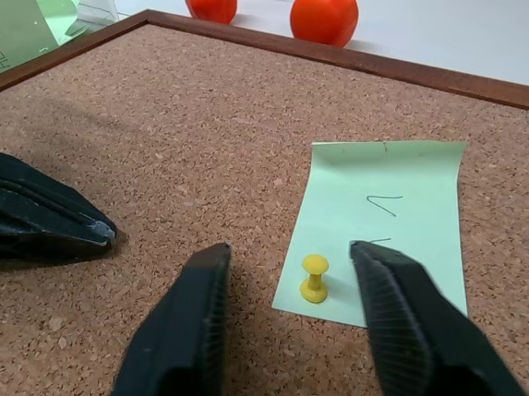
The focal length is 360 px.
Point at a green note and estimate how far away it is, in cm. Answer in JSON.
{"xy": [385, 193], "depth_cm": 12.7}
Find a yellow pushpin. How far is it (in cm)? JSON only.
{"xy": [313, 290], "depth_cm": 10.1}
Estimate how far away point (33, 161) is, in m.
0.16
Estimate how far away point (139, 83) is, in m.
0.20
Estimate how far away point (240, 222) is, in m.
0.12
